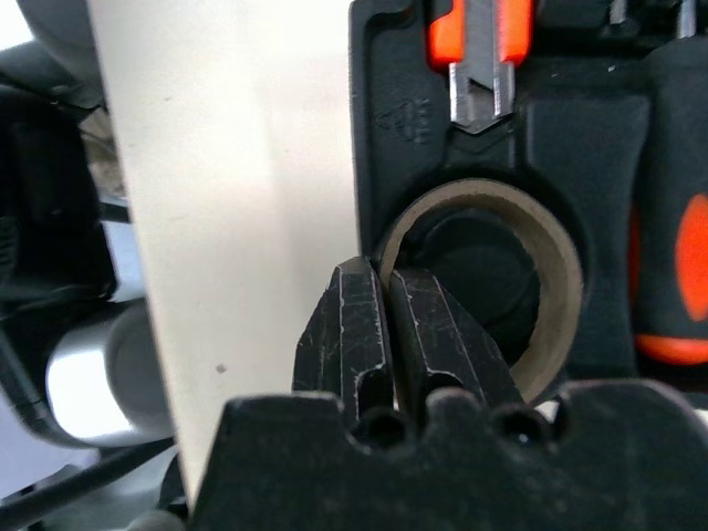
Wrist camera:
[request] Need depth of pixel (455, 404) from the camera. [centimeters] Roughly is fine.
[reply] 6cm
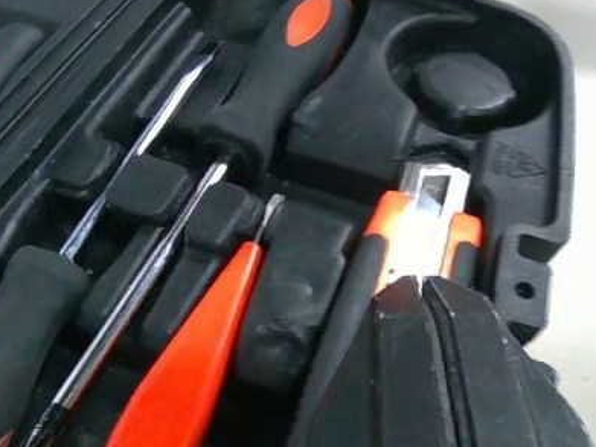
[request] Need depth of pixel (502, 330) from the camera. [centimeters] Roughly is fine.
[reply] 7cm
